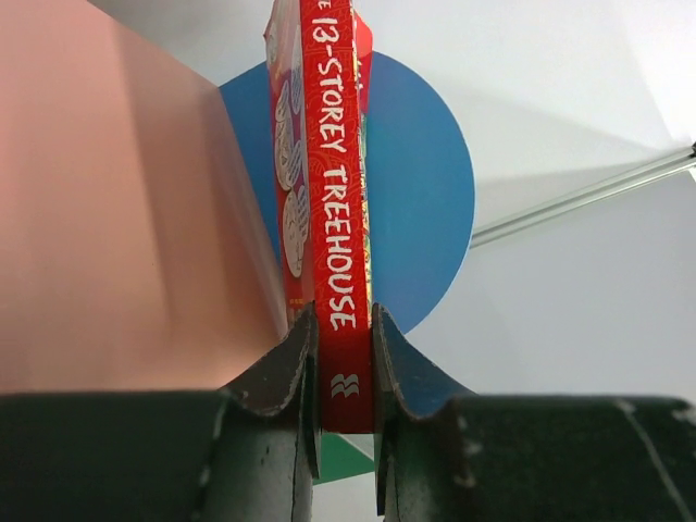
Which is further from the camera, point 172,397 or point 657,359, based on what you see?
point 657,359

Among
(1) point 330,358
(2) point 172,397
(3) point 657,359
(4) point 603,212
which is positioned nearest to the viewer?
(2) point 172,397

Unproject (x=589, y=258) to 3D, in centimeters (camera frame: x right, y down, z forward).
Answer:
(44.2, -0.8, 79.1)

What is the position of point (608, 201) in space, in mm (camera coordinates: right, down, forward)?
(482, -115, 799)

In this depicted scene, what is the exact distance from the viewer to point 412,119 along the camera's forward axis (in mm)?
256

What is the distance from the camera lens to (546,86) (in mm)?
513

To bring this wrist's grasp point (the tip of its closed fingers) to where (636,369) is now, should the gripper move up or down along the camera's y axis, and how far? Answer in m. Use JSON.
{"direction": "down", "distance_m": 0.166}

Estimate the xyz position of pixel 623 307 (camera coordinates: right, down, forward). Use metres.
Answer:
(0.484, 0.081, 0.756)

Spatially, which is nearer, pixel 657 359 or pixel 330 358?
pixel 330 358

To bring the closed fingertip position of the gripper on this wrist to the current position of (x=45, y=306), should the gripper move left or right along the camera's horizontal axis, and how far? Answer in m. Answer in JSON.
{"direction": "left", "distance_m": 0.087}

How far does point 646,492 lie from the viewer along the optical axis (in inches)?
1.15

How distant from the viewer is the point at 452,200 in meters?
0.249

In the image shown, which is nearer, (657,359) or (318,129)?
(318,129)

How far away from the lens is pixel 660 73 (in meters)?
0.539

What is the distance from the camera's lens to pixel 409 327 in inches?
9.88

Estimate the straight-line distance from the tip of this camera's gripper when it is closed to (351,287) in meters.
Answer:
0.029

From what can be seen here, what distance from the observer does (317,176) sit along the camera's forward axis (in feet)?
0.407

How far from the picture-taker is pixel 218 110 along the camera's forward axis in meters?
0.261

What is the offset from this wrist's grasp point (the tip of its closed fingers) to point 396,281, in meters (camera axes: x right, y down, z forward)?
(0.027, -0.007, 0.103)

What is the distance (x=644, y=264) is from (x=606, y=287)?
0.248 feet

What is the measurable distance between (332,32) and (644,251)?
0.831m

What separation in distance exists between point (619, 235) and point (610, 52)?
1.324 ft

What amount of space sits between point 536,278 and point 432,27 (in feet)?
1.789

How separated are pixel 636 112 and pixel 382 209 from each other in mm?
558

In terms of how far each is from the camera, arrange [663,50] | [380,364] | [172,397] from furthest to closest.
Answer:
[663,50] → [380,364] → [172,397]

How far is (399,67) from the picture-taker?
0.856 feet

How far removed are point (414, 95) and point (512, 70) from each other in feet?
0.955
